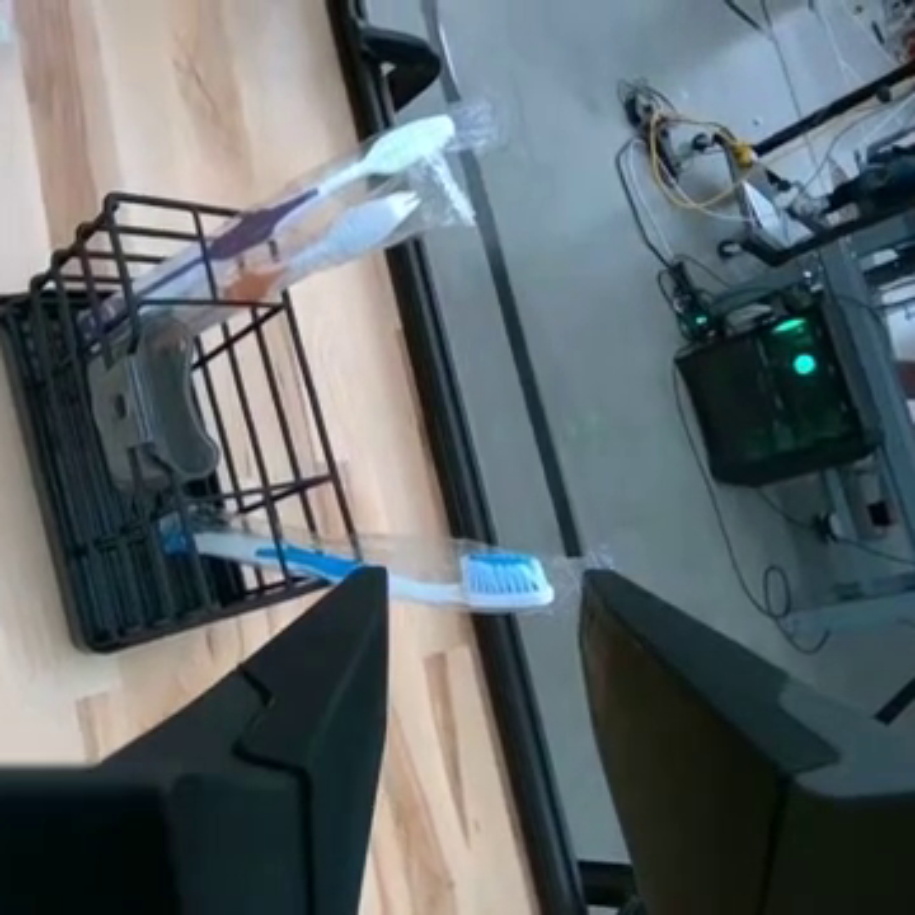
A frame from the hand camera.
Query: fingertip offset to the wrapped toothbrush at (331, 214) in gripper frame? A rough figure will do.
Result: 4 cm left, 4 cm up and 19 cm forward in the gripper frame.
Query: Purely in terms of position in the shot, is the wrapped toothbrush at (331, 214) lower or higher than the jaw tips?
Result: The wrapped toothbrush at (331, 214) is higher in the shot.
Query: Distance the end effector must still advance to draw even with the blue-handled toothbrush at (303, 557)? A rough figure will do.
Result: 19 cm or so.
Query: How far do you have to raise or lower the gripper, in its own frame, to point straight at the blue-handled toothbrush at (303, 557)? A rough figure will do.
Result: The up/down offset of the blue-handled toothbrush at (303, 557) from the tool axis, in the gripper's own frame, is 9 cm down.
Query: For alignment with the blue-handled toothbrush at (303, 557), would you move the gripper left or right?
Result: left
